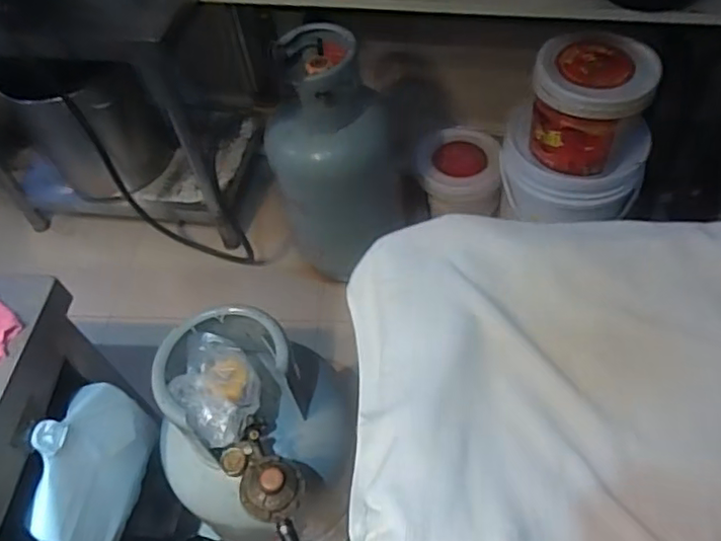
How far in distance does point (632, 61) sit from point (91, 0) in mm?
1230

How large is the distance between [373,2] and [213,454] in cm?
105.0

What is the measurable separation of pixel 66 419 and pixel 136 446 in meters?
0.15

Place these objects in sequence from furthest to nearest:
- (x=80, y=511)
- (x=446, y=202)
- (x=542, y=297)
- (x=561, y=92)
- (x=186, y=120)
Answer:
1. (x=446, y=202)
2. (x=186, y=120)
3. (x=561, y=92)
4. (x=80, y=511)
5. (x=542, y=297)

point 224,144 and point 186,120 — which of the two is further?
point 224,144

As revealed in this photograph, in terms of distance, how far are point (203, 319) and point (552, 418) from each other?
529mm

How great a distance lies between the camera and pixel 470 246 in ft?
1.98

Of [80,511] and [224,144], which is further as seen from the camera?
[224,144]

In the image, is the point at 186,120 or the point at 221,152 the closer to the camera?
the point at 186,120

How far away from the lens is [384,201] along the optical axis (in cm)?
151.7

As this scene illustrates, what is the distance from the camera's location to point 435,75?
1.80 m

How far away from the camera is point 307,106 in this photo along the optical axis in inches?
50.24

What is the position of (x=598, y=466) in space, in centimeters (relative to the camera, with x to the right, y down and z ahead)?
(19.3, 15.8, 48.4)

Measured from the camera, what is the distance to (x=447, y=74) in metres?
1.79

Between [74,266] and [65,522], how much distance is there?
4.265 feet

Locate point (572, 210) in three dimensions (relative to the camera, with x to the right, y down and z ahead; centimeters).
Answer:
(48.5, -13.8, 136.9)

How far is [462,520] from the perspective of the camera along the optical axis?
455 mm

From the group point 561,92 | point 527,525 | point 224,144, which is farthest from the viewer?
point 224,144

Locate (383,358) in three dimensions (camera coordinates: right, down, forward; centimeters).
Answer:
(2.2, 8.3, 57.0)

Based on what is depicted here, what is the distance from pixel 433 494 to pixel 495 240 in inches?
10.28

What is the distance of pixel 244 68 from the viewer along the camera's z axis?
5.887 ft

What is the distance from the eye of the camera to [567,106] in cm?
117.8

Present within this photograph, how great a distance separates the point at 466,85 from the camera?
180.5 centimetres
